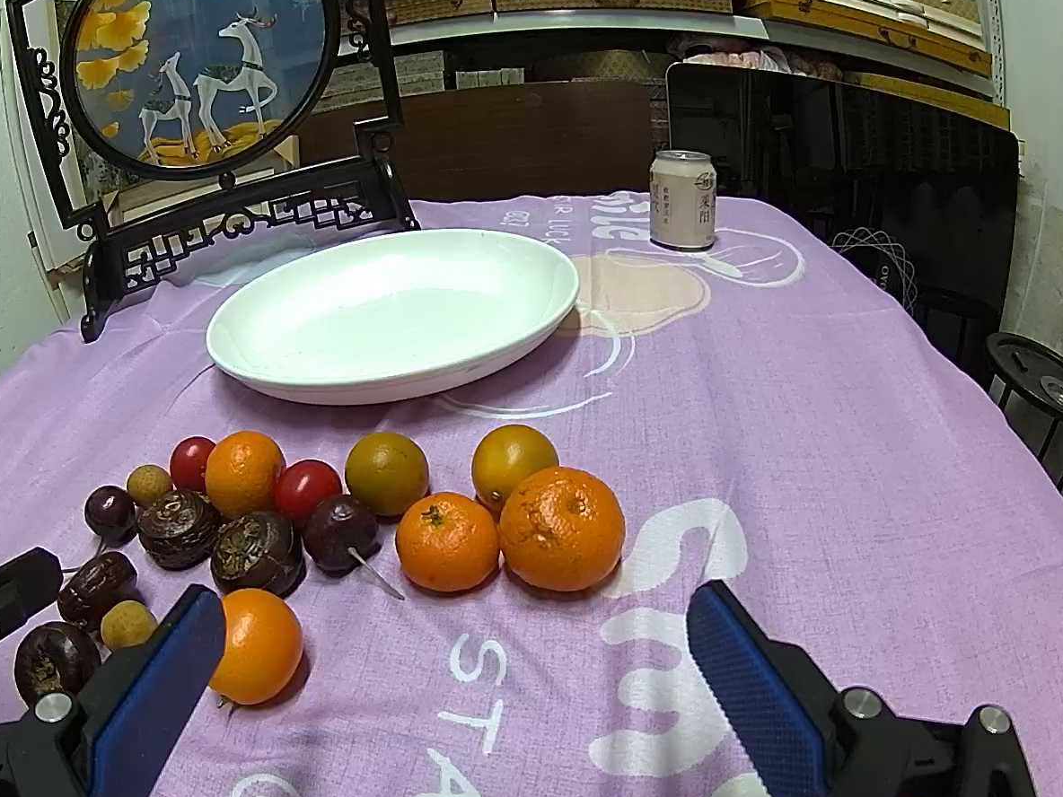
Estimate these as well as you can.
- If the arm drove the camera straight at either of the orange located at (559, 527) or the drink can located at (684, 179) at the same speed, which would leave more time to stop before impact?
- the drink can
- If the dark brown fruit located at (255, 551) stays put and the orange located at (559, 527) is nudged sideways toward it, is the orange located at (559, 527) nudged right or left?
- left
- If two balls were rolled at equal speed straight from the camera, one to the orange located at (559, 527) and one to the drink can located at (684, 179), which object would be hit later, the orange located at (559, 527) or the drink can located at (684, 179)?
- the drink can
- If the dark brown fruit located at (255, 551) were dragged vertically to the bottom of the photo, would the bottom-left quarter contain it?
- yes
